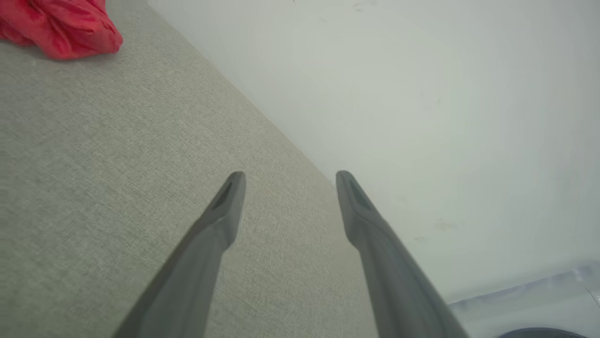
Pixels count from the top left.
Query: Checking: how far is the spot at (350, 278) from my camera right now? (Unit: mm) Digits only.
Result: 341
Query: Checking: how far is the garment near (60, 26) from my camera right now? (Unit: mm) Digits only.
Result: 178
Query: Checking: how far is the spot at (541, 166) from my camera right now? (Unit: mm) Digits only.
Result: 621
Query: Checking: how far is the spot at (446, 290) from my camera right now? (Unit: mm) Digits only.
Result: 988
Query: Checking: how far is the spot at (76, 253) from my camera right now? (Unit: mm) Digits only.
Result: 140
